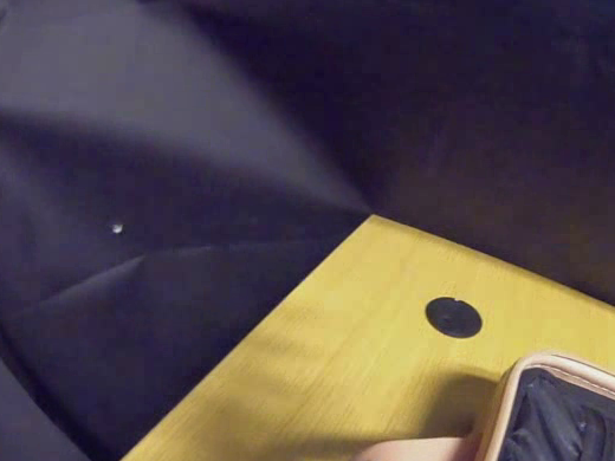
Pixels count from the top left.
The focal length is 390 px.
How far does the point at (481, 47) sit from the pink suitcase at (603, 397) in centimetres?
Answer:
29.5 centimetres.
Depth of the point at (269, 124) from the viewer in centimetres?
Answer:
37.8 centimetres.
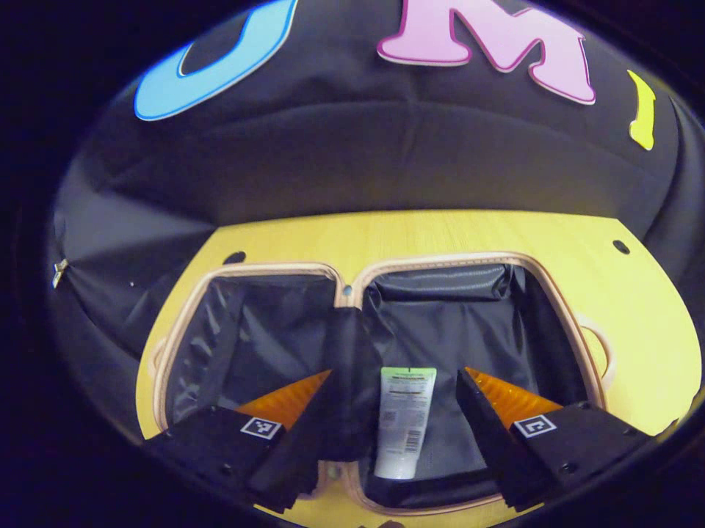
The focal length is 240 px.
How far does the point at (324, 130) sit from the point at (391, 178) in centimetres?
Answer:
14.8 centimetres.
Depth of the point at (250, 407) from the viewer in centimetres?
Answer:
9.1 centimetres.
